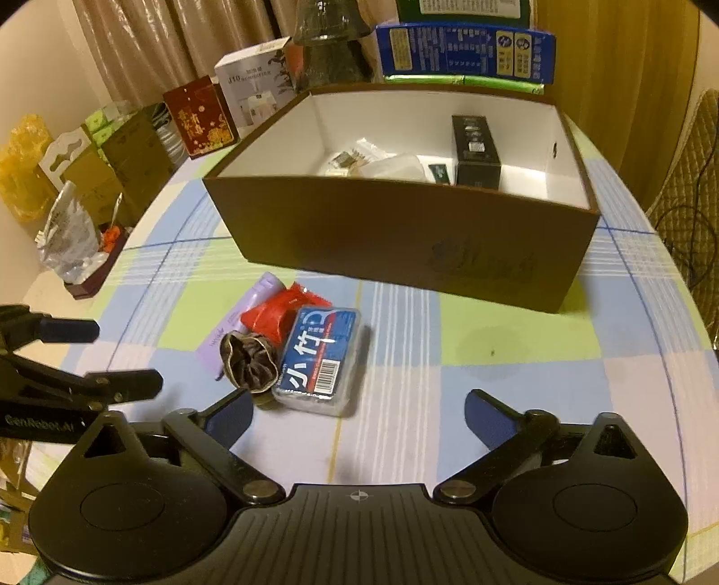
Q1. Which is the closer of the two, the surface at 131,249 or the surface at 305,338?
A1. surface at 305,338

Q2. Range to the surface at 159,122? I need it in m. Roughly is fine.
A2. 1.13

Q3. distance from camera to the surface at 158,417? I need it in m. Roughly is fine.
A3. 0.27

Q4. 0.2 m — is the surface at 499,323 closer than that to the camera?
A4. no

